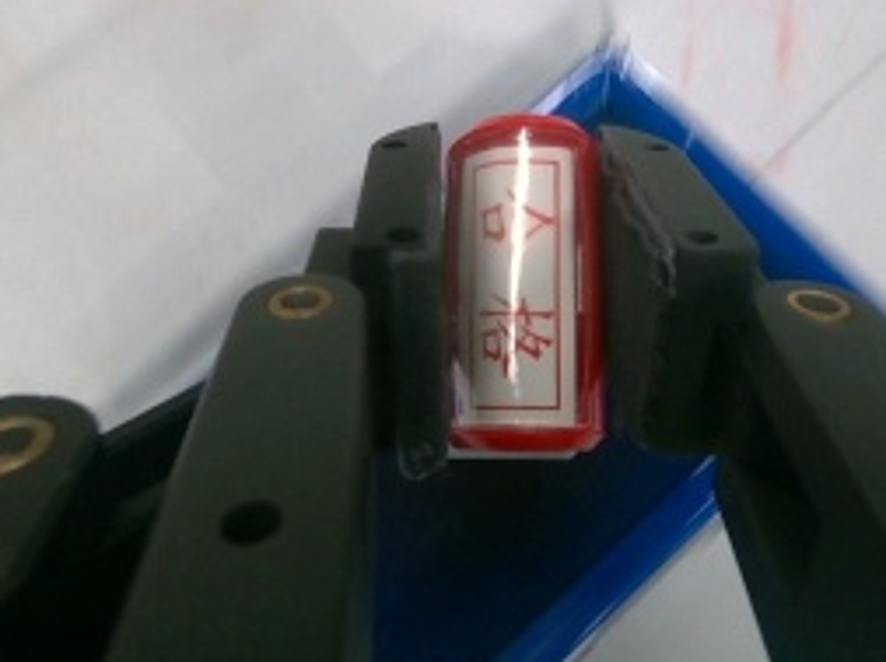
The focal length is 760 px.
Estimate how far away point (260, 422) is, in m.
0.063
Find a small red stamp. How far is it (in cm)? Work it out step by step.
Pixel: (523, 292)
Edges: (523, 113), (523, 457)
Apparent size = 457 - 113 = 344 px
True size ≈ 4.8 cm
Distance = focal length * true size / apparent size = 760 * 4.8 / 344 = 10.6 cm
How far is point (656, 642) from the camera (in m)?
0.148
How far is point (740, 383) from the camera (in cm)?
8.3
